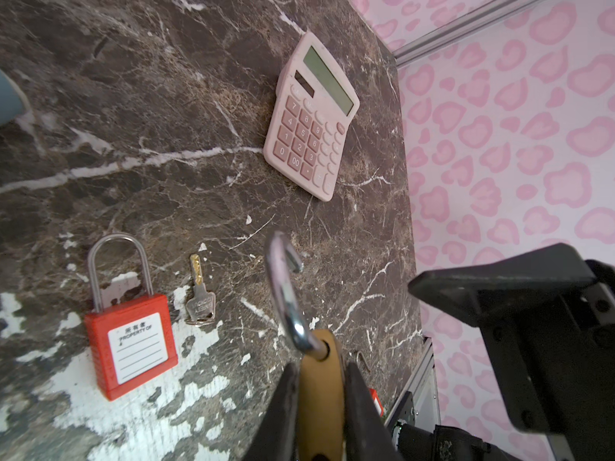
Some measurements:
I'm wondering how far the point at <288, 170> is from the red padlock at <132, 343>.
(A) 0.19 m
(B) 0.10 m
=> A
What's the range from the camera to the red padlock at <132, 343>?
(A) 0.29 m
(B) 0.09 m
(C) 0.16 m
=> C
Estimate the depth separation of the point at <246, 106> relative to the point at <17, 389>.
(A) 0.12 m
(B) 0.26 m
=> A
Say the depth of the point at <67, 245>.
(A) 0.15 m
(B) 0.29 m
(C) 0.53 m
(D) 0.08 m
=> A
